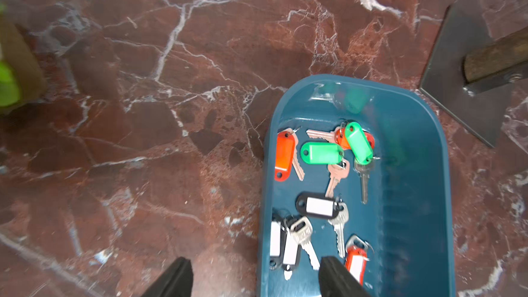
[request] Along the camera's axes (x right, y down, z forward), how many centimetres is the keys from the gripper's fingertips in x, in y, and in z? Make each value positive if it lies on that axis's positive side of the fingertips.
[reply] (9.3, -3.2, 13.1)
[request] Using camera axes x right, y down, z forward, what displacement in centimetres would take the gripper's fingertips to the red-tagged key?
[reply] (10.8, 6.2, 12.4)
